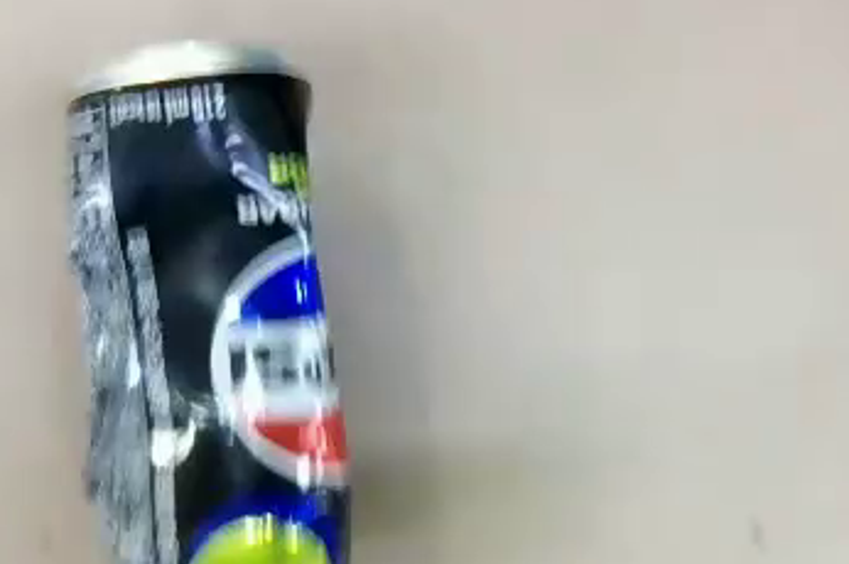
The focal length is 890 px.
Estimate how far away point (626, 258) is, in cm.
21.5
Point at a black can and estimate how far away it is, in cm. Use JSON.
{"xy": [214, 449], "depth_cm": 17.2}
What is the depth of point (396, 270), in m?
0.21
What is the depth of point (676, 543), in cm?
22.8
